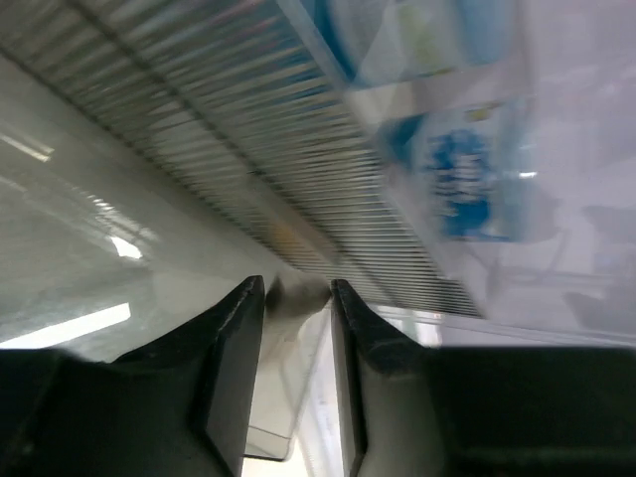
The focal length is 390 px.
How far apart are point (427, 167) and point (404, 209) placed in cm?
4.0

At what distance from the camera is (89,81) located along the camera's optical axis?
0.408 ft

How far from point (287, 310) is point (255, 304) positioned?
1.5 centimetres

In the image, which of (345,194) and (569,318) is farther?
(569,318)

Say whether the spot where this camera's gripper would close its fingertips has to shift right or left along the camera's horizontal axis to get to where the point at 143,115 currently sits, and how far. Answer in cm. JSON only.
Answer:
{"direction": "left", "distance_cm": 5.2}

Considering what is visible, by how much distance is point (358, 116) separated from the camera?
10.1 centimetres

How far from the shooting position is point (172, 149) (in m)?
0.150

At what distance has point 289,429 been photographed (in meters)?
0.332

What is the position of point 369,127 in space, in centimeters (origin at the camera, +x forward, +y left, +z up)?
(10.5, -1.6, 3.1)

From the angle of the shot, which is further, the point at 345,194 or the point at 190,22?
the point at 345,194

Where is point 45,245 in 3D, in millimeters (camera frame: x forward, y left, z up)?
(181, 124, -2)

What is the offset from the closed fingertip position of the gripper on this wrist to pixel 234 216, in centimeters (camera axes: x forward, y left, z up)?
(4.9, 3.4, 3.0)

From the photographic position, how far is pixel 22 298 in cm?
17.4

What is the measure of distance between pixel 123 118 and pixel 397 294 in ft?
0.551

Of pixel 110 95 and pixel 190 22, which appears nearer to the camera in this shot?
pixel 190 22

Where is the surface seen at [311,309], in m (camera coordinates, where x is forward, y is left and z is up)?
(0.147, 0.000, -0.025)

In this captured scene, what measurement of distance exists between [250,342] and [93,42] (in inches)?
3.88

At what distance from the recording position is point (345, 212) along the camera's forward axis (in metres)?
0.152

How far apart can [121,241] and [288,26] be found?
16.8 centimetres

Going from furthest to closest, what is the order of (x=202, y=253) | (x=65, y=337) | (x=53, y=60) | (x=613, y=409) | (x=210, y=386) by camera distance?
(x=202, y=253), (x=65, y=337), (x=53, y=60), (x=210, y=386), (x=613, y=409)

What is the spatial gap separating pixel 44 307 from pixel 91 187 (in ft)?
0.204

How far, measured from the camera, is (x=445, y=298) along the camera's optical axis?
0.690 feet

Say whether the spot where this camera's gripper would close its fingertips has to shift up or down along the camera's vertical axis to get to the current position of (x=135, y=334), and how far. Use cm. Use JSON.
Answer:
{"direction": "down", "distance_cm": 3.5}

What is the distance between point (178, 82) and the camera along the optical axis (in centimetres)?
11.0

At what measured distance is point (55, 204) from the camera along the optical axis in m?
0.184

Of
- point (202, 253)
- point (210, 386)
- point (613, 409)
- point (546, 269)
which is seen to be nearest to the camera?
point (613, 409)

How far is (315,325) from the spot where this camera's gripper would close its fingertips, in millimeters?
212
